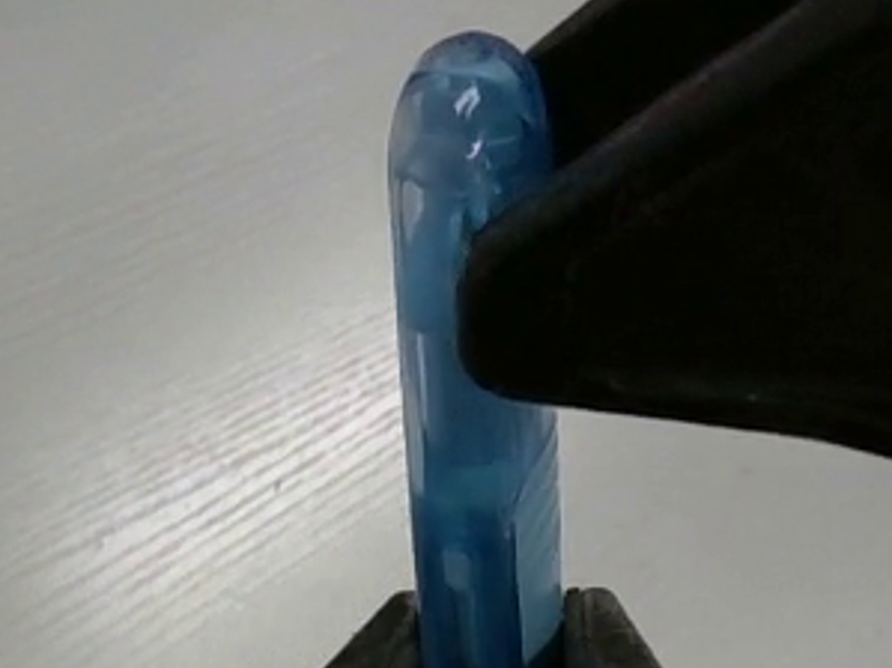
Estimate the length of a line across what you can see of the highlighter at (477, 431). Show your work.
Actual size ≈ 1.5 cm
Opposite edges: (404, 433), (556, 429)
Size in pixels = √((556 − 404)² + (433 − 429)²) = 152 px
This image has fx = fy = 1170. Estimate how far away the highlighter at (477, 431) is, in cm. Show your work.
Distance = focal length × actual size ÷ size in pixels = 1170 × 1.5 ÷ 152 = 11.5 cm
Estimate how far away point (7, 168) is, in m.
0.340
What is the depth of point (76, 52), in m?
0.360
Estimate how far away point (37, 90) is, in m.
0.351
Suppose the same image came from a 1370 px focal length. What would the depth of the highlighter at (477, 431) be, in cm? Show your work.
Distance = focal length × actual size ÷ size in pixels = 1370 × 1.5 ÷ 152 = 13.5 cm
